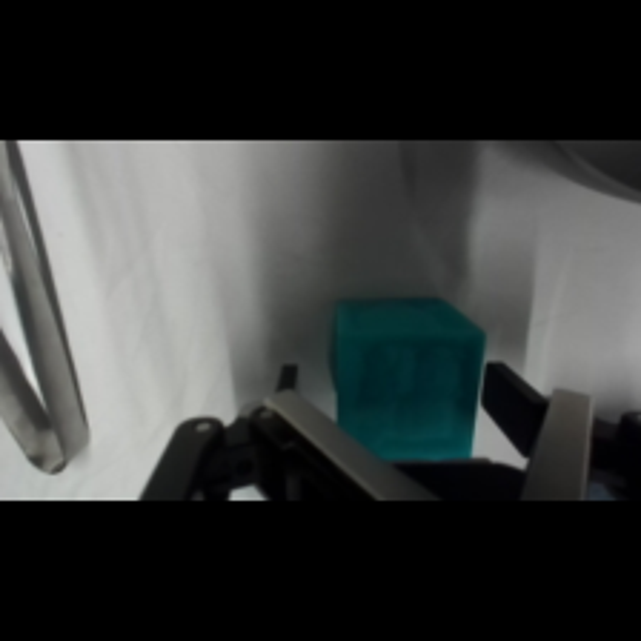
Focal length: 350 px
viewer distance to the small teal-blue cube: 138 mm.
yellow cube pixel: Not visible.
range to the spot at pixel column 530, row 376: 184 mm.
